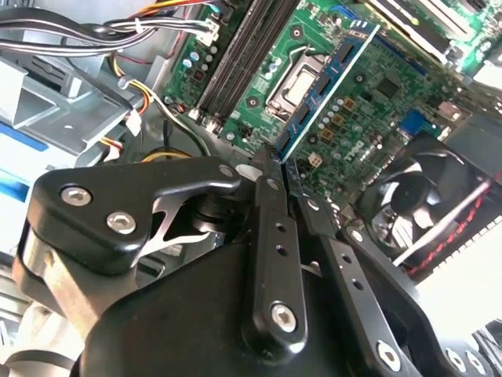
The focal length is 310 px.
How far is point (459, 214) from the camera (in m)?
0.205
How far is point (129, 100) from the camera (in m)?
0.278
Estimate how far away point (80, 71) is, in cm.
23.2
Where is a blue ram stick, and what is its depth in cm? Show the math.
Position in the image: (361, 31)
Edges: (280, 157), (367, 23)
Apparent size = sqrt((367 - 280)^2 + (157 - 23)^2) = 160 px
Real size ≈ 7.6 cm
Depth = focal length * real size / apparent size = 310 * 7.6 / 160 = 14.7 cm
